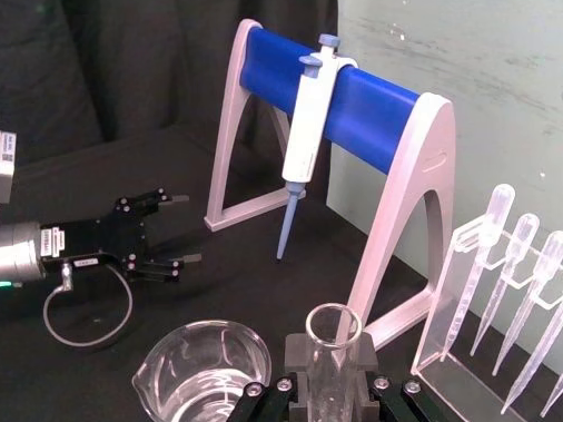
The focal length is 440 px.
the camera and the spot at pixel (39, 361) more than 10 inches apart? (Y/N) Y
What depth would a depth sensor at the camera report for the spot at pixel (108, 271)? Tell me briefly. Approximately 22.1 inches.
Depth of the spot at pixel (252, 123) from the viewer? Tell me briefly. Somewhere near 37.6 inches.
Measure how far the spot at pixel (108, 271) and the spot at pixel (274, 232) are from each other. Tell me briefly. Roughly 8.9 inches in a straight line.
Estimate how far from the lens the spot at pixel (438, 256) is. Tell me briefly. Looks like 18.1 inches.
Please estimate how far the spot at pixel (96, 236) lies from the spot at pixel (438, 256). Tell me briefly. Straight line: 13.9 inches.
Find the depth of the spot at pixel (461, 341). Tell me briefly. Roughly 18.8 inches.
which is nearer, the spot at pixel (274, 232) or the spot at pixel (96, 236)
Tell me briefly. The spot at pixel (96, 236) is nearer the lens.
